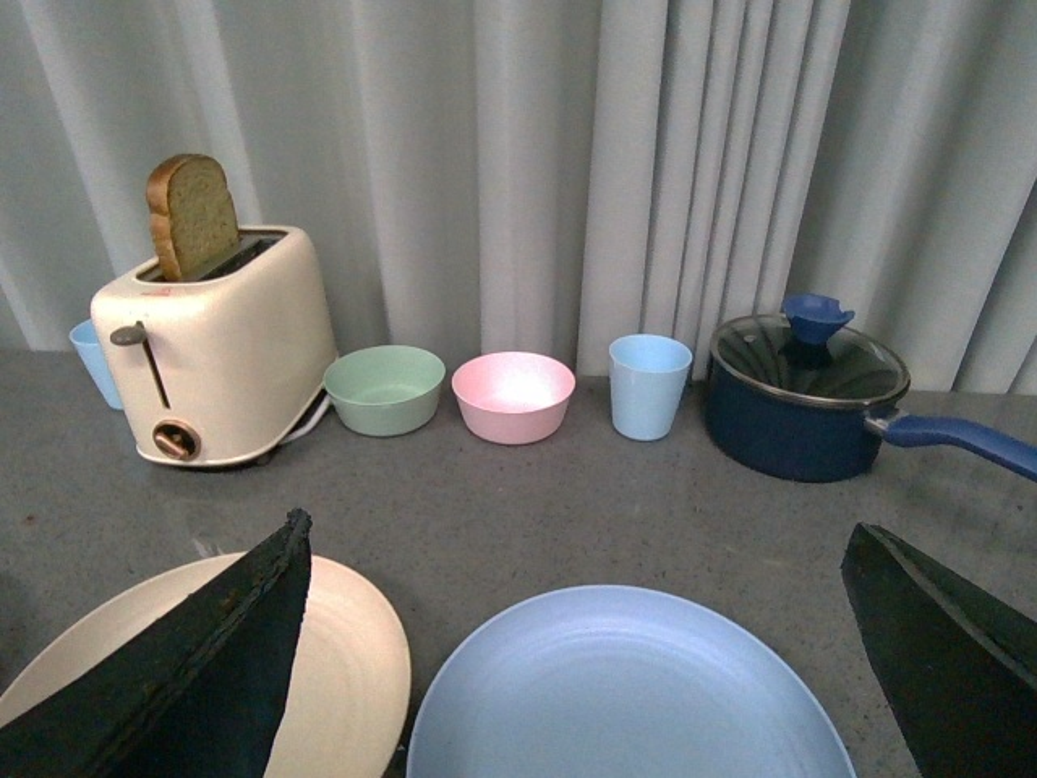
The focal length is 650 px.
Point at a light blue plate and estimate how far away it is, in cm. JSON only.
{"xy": [624, 689], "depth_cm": 38.4}
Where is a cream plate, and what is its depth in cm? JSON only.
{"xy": [349, 650], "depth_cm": 39.6}
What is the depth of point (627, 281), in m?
0.665
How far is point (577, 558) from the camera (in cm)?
48.7
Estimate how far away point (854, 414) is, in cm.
52.6
